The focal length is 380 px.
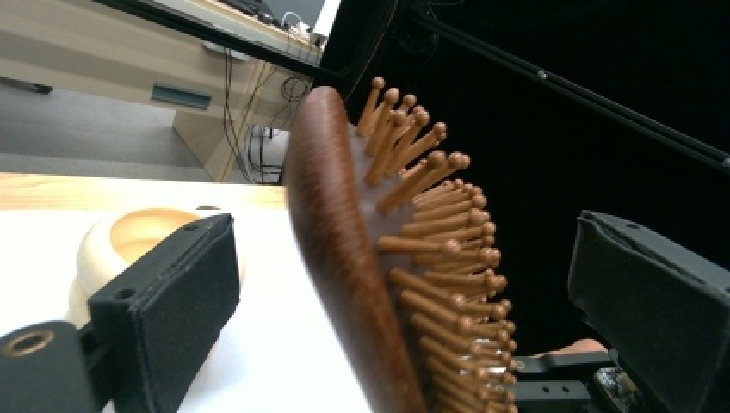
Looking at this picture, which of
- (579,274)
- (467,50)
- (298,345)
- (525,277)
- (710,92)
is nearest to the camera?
(579,274)

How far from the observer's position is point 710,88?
0.885 m

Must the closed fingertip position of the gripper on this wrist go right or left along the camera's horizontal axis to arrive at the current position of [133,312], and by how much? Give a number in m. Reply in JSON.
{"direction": "left", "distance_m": 0.046}

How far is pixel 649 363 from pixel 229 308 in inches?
3.62

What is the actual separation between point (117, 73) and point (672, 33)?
162.6 cm

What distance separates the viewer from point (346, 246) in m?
0.080

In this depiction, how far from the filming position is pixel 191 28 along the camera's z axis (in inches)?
39.23

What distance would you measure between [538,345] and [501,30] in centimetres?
101.7

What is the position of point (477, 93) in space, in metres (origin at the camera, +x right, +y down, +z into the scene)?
(0.389, -0.394, 1.298)

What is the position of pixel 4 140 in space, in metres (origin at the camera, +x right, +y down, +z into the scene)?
(-1.285, -0.237, 1.320)

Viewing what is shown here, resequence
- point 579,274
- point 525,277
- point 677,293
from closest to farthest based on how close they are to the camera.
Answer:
point 677,293, point 579,274, point 525,277

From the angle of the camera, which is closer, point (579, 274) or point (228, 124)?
point (579, 274)

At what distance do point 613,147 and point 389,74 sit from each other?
0.834 m

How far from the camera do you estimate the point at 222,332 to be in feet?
1.071

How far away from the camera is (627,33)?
39.07 inches

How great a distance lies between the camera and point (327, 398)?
0.319m

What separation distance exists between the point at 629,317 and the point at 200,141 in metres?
1.968

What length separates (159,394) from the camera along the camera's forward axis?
64 mm

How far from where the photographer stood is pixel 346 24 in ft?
4.352

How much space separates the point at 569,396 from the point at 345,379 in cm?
21.3

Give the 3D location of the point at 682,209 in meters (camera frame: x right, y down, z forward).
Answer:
(0.794, 0.006, 0.930)

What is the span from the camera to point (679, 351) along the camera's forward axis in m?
0.068

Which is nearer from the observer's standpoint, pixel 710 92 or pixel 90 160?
pixel 710 92

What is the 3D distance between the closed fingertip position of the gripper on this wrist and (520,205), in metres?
1.202

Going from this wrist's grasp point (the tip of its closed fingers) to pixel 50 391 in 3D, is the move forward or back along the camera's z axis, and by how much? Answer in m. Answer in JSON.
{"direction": "back", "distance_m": 0.067}

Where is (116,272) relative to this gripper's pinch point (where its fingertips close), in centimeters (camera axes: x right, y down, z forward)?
(-15.1, 3.0, 9.6)

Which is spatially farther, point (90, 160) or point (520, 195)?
point (90, 160)
